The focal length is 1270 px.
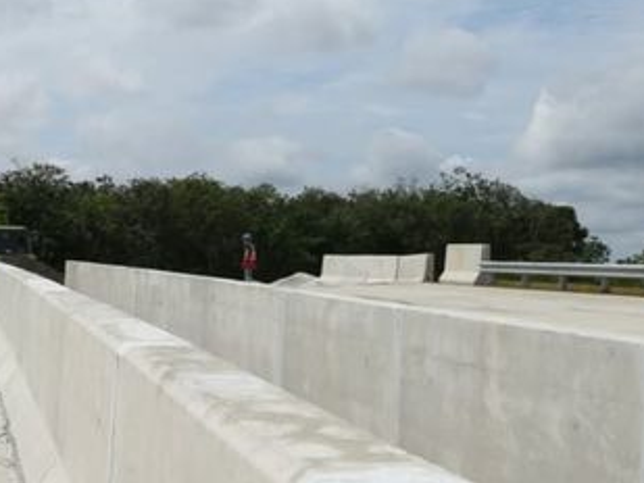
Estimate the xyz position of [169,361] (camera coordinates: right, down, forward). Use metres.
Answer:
(-0.63, 0.50, 5.21)

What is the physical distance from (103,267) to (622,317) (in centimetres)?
1144

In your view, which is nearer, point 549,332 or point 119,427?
point 119,427

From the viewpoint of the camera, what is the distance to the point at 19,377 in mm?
12895

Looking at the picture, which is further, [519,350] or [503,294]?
[503,294]

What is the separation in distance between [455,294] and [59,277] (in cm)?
1896

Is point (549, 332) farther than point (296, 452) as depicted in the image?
Yes

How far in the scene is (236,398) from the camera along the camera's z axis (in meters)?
4.19

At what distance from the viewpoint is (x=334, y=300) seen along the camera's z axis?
10.8m

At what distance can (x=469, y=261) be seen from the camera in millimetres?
37108

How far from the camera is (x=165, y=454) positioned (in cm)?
432

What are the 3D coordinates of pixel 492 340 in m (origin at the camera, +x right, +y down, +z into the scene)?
(1.00, 0.58, 7.55)

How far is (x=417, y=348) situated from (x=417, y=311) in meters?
0.31

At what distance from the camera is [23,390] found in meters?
11.9

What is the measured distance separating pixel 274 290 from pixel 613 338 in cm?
675

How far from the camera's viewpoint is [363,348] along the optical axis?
9844mm

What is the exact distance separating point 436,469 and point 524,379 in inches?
158

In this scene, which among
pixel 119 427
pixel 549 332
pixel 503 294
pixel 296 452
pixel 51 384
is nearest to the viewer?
pixel 296 452

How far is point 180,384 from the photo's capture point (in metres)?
4.47

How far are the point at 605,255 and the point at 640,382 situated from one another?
60100mm

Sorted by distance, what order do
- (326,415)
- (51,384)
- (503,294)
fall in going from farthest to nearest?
(503,294)
(51,384)
(326,415)

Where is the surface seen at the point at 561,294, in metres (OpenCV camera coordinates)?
(5.42, 1.22, 29.43)

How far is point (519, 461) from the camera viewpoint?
7.03m
